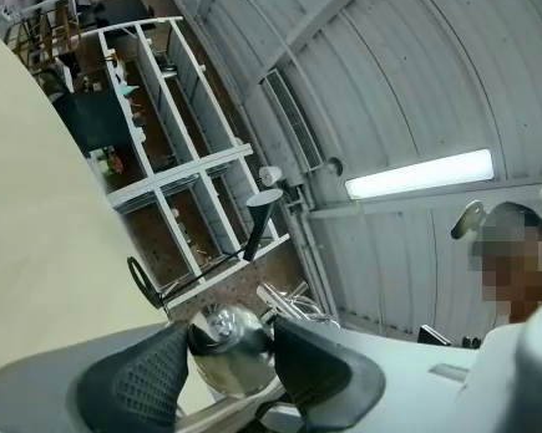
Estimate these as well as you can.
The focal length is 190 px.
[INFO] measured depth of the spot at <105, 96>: 0.90 m
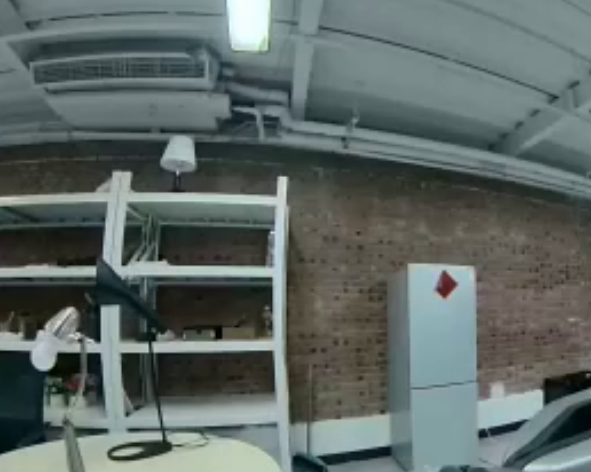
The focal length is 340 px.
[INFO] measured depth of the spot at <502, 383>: 2.48 m
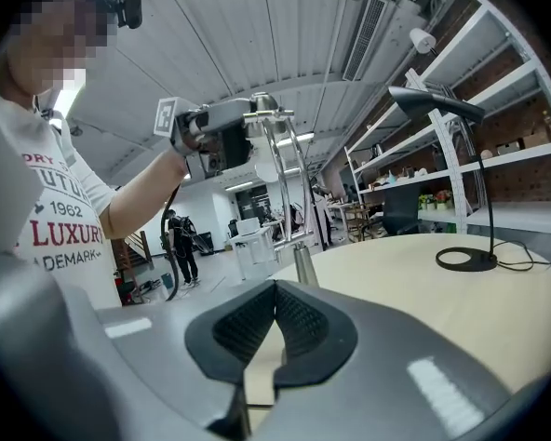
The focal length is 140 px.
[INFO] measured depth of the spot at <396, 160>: 1.81 m
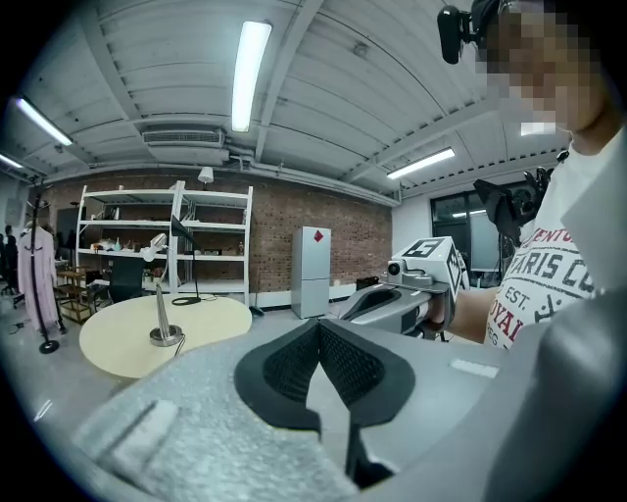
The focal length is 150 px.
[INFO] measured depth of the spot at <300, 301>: 2.22 m
